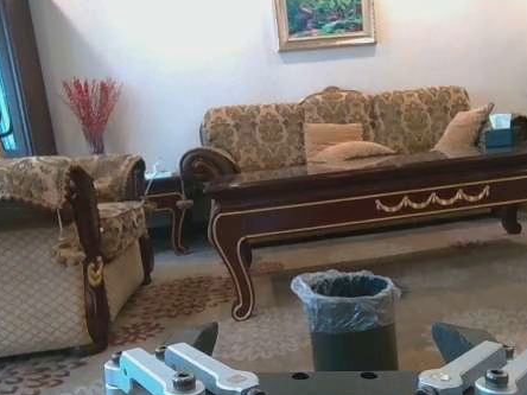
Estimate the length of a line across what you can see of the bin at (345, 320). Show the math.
True size ≈ 20.5 cm
Edge pixels: (308, 320), (394, 320)
Apparent size = 394 - 308 = 86 px
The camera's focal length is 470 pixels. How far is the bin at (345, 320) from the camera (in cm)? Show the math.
Distance from the camera = focal length · true size / apparent size = 470 · 20.5 / 86 = 112.0 cm
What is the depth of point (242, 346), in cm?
152.0
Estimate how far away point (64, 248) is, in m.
1.358
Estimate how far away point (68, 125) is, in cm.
357.6
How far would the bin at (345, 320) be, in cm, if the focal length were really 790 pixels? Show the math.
Distance from the camera = focal length · true size / apparent size = 790 · 20.5 / 86 = 188.3 cm
